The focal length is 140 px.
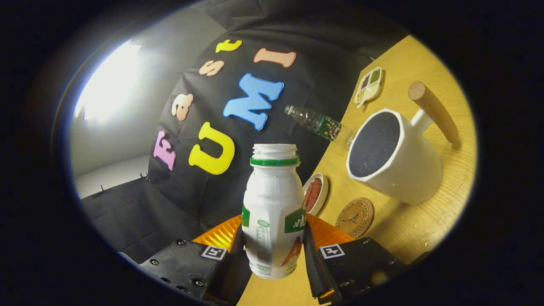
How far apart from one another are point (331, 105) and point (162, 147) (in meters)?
1.324

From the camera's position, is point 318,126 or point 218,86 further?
point 218,86

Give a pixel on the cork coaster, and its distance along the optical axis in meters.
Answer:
(355, 217), 0.135 meters

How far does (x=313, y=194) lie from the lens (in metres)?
0.309

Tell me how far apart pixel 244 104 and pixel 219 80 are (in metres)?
0.328

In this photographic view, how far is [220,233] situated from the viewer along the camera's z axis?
0.292 feet

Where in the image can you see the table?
(425,220)

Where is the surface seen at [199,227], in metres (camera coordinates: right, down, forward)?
(-0.579, 0.603, 0.817)

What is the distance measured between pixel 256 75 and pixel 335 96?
0.505 m

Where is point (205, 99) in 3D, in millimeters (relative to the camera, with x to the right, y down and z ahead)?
(-495, -474, 811)

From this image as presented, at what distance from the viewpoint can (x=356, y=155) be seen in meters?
0.106

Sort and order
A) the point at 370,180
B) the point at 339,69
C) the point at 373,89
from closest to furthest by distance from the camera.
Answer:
the point at 370,180
the point at 373,89
the point at 339,69

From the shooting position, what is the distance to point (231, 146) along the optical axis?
0.800 m

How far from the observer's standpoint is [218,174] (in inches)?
32.15

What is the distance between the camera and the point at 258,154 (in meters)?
0.099

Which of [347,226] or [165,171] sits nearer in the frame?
[347,226]

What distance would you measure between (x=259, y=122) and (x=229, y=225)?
729mm

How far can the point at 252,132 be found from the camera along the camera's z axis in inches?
30.57

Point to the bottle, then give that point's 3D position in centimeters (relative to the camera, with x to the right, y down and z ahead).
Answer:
[272, 212], at (-0.2, 4.3, 9.1)

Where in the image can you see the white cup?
(393, 155)

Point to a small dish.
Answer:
(315, 193)

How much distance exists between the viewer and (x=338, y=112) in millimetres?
679
